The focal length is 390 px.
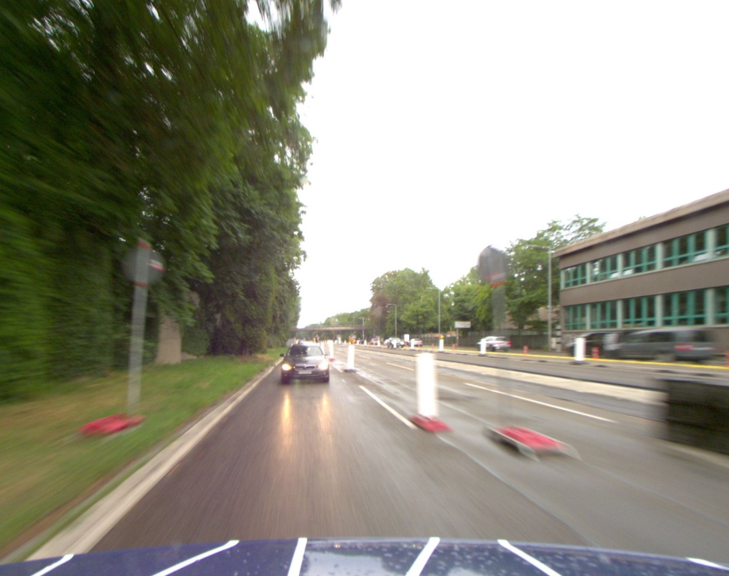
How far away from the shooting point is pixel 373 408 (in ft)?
31.8

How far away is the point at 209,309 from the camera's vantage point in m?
24.1

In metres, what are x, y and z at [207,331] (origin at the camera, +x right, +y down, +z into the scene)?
(-10.25, 2.76, 23.68)

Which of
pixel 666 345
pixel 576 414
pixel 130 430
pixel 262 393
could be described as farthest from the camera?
pixel 666 345

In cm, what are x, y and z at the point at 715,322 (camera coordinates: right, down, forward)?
(2244, 260, 2955)

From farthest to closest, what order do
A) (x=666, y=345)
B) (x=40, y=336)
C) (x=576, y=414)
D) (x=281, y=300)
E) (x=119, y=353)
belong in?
(x=281, y=300) > (x=666, y=345) > (x=119, y=353) > (x=576, y=414) > (x=40, y=336)

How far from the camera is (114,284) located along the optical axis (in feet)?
38.8

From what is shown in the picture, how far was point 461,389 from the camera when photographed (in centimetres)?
1332

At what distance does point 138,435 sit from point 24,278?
3.57 meters

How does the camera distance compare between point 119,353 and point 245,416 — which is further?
point 119,353

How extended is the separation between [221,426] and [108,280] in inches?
265

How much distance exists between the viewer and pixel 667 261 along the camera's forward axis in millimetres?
33306

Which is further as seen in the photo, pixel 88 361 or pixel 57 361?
pixel 88 361

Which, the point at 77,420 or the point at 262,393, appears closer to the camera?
the point at 77,420

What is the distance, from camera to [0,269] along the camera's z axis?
569 cm

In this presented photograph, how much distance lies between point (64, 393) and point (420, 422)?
287 inches

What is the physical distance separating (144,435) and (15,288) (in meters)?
3.41

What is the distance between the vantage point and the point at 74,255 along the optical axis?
9.33 meters

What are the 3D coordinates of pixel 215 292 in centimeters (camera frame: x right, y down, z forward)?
(-987, 29, 2432)

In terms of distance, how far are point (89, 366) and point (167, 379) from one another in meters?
2.48

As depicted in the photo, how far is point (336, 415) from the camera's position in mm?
8687

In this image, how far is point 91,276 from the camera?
9.80m

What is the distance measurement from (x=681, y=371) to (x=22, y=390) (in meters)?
22.6
